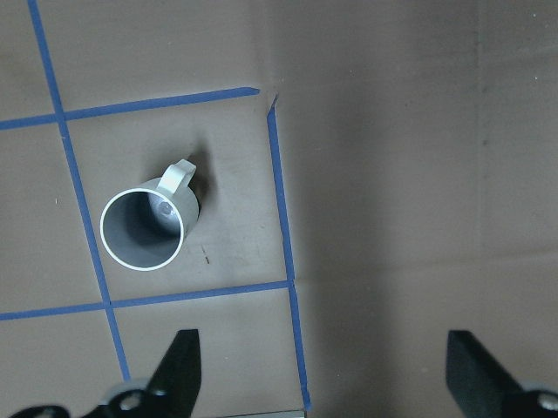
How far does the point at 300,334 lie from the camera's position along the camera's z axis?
0.528 m

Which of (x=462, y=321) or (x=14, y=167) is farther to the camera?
(x=462, y=321)

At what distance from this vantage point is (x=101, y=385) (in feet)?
1.787

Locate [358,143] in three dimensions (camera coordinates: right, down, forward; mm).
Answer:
(83, -75, 469)

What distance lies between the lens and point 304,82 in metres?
0.451

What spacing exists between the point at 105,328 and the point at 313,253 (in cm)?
28.6

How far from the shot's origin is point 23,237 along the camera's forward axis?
49.3 cm

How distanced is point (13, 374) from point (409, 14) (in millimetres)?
666

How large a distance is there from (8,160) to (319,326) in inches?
16.65

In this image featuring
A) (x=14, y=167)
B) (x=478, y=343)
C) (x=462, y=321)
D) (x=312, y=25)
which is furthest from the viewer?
(x=462, y=321)

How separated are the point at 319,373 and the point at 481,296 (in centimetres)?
23.2

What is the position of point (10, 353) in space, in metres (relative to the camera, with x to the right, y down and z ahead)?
(-0.363, 0.192, 0.533)

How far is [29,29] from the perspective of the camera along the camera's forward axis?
434 mm

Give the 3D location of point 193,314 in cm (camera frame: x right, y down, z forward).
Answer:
(-11.8, 13.6, 52.0)

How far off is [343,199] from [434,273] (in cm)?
15.1

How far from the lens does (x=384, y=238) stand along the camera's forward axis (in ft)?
1.630

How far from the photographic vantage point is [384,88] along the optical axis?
454 mm

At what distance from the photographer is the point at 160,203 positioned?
48.4cm

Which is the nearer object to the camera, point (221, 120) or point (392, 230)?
point (221, 120)

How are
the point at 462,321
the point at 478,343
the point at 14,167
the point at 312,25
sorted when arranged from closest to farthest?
the point at 478,343 → the point at 312,25 → the point at 14,167 → the point at 462,321

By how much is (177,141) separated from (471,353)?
40.9 cm

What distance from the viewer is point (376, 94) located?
45.5 cm
